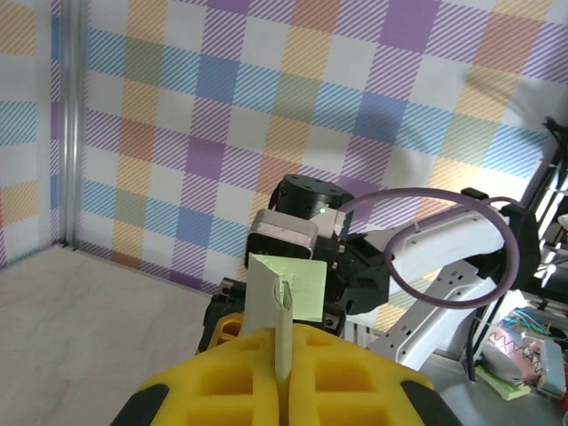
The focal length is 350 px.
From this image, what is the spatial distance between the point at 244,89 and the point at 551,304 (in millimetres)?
1177

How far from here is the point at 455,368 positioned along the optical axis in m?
0.76

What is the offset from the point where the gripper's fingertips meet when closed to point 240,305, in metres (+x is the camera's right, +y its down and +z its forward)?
(-0.027, 0.028, 0.149)

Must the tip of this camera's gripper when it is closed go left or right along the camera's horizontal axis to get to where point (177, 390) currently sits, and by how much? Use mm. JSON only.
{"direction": "left", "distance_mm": 19}

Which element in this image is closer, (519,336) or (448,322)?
(448,322)

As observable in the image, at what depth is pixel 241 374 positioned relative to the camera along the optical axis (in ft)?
0.23

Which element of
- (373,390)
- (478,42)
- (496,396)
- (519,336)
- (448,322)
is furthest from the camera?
(519,336)

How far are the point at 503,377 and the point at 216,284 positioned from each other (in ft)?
2.20

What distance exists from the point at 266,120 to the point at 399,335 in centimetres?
49.8

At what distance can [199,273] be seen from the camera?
2.939 feet

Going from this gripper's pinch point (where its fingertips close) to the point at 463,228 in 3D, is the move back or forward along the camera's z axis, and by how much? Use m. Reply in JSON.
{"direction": "forward", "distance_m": 0.304}

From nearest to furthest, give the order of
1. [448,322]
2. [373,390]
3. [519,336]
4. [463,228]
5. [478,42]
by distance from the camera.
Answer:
[373,390]
[463,228]
[448,322]
[478,42]
[519,336]

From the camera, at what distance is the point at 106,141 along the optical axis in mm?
842

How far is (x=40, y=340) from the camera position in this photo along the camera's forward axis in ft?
1.92

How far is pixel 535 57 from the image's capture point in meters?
0.62

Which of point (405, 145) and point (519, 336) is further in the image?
point (519, 336)

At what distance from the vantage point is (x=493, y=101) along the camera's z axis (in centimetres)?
65.4

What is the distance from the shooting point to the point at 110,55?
2.557 feet

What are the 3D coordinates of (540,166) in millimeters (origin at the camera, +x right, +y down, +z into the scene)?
(503, -92, 664)

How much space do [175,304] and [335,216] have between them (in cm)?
56.7

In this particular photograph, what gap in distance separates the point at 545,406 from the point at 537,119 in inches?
22.69

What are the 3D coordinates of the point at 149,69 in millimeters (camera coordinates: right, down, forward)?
(-288, -322, 771)

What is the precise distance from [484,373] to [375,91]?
63.7 centimetres

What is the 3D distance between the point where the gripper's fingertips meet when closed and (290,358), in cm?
2.3

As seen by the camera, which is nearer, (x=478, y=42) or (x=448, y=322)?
(x=448, y=322)

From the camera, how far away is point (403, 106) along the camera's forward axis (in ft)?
2.26

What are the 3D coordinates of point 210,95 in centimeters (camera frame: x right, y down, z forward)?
(-14.9, -26.0, 76.0)
